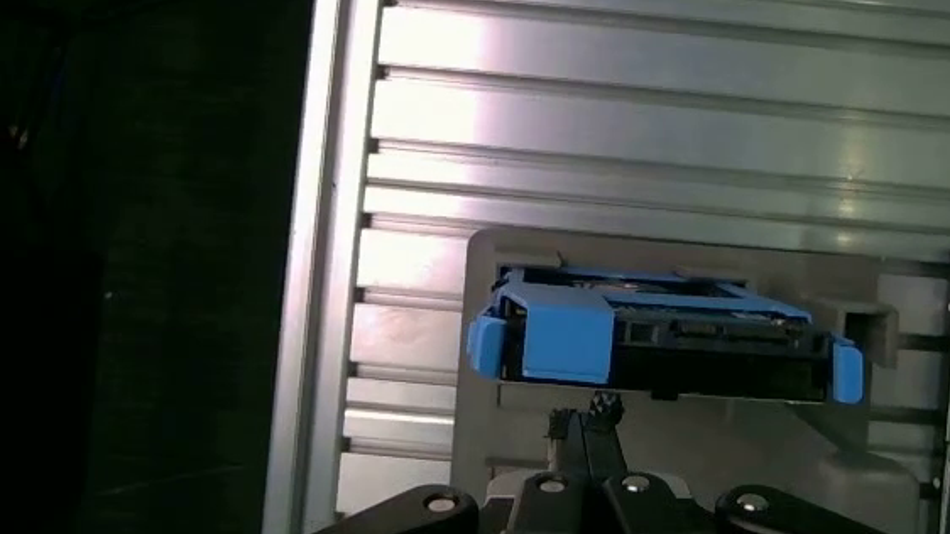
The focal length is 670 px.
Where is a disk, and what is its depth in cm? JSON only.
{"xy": [675, 337], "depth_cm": 20.3}
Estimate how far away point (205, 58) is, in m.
1.169
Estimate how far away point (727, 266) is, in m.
0.354
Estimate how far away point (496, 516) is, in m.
0.117
